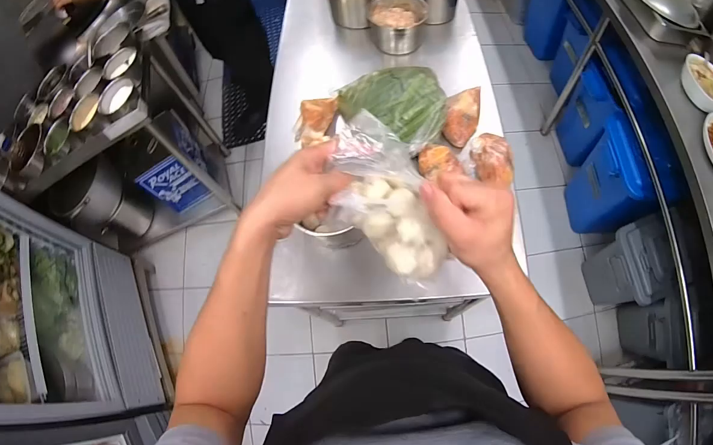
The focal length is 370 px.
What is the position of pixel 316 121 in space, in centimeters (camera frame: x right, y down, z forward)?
(-7.7, -19.2, 68.8)

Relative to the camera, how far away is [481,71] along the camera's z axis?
788 mm

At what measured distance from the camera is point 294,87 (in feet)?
7.709

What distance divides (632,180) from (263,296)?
3.751 feet

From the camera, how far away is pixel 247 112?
1.809 meters

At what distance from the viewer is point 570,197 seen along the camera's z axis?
4.855ft

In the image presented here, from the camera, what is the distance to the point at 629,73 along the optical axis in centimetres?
90.2

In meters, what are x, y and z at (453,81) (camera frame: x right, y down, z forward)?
(0.224, -0.329, 0.795)

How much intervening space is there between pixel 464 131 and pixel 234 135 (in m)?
1.420

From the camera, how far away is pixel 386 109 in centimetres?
64.3

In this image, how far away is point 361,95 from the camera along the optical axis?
2.265ft

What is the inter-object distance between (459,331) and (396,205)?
3.901 feet

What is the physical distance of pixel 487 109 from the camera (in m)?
0.761

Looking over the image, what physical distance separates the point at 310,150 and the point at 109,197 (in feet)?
4.395

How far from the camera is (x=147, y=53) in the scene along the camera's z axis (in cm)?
96.1

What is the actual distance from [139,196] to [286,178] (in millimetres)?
1416

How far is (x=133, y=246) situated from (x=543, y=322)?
1.805 metres

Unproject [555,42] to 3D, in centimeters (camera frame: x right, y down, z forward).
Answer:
(99.1, -90.8, 150.2)
